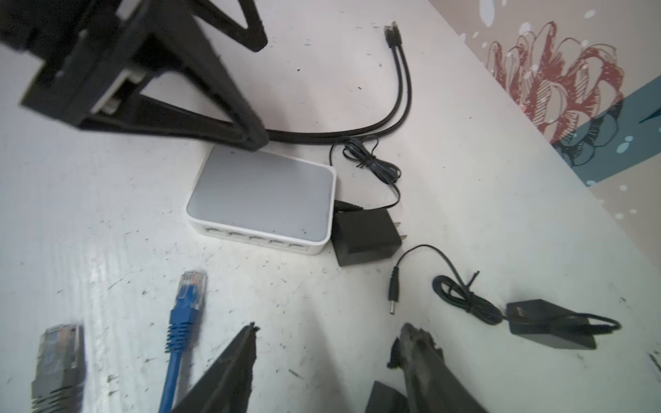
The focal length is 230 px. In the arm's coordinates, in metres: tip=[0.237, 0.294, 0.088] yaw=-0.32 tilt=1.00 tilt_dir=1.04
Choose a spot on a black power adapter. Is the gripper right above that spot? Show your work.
Black power adapter: at (365, 233)
Going straight down, the gripper lands at: (291, 337)
Offset right in the picture ≈ 0.048 m
Offset up in the picture ≈ 0.068 m
Picture right, in the arm's axes = (cos(yaw), sin(yaw)) = (cos(-0.32), sin(-0.32)) = (0.949, -0.315)
Picture up, in the arm's axes = (-sin(yaw), cos(yaw)) = (0.315, 0.949)
Move = offset right × picture right + offset up × picture up = 0.048 × (0.949, -0.315) + 0.068 × (0.315, 0.949) = (0.067, 0.049) m
Goal = tip + move = (0.237, 0.294) + (0.067, 0.049) = (0.304, 0.343) m
Distance to move = √(0.067² + 0.049²) = 0.083 m
Lined up (within 0.02 m)? 0.083 ≥ 0.02, so no
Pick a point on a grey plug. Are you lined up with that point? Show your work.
Grey plug: at (59, 343)
Going straight down, the gripper lands at: (291, 337)
Offset right in the picture ≈ -0.125 m
Offset up in the picture ≈ -0.001 m
Picture right, in the arm's axes = (cos(yaw), sin(yaw)) = (cos(-0.32), sin(-0.32)) = (0.949, -0.315)
Picture up, in the arm's axes = (-sin(yaw), cos(yaw)) = (0.315, 0.949)
Move = offset right × picture right + offset up × picture up = -0.125 × (0.949, -0.315) + (-0.001) × (0.315, 0.949) = (-0.119, 0.038) m
Goal = tip + move = (0.237, 0.294) + (-0.119, 0.038) = (0.118, 0.332) m
Distance to move = √((-0.119)² + 0.038²) = 0.125 m
Lined up (within 0.02 m)? 0.125 ≥ 0.02, so no
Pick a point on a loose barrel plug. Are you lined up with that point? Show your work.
Loose barrel plug: at (393, 293)
Going straight down, the gripper lands at: (291, 337)
Offset right in the picture ≈ 0.080 m
Offset up in the picture ≈ 0.030 m
Picture right, in the arm's axes = (cos(yaw), sin(yaw)) = (cos(-0.32), sin(-0.32)) = (0.949, -0.315)
Picture up, in the arm's axes = (-sin(yaw), cos(yaw)) = (0.315, 0.949)
Move = offset right × picture right + offset up × picture up = 0.080 × (0.949, -0.315) + 0.030 × (0.315, 0.949) = (0.085, 0.003) m
Goal = tip + move = (0.237, 0.294) + (0.085, 0.003) = (0.322, 0.297) m
Distance to move = √(0.085² + 0.003²) = 0.085 m
Lined up (within 0.02 m)? 0.085 ≥ 0.02, so no
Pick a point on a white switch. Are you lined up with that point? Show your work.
White switch: at (264, 193)
Going straight down, the gripper lands at: (291, 337)
Offset right in the picture ≈ -0.031 m
Offset up in the picture ≈ 0.091 m
Picture right, in the arm's axes = (cos(yaw), sin(yaw)) = (cos(-0.32), sin(-0.32)) = (0.949, -0.315)
Picture up, in the arm's axes = (-sin(yaw), cos(yaw)) = (0.315, 0.949)
Move = offset right × picture right + offset up × picture up = -0.031 × (0.949, -0.315) + 0.091 × (0.315, 0.949) = (-0.001, 0.096) m
Goal = tip + move = (0.237, 0.294) + (-0.001, 0.096) = (0.236, 0.390) m
Distance to move = √((-0.001)² + 0.096²) = 0.096 m
Lined up (within 0.02 m)? 0.096 ≥ 0.02, so no
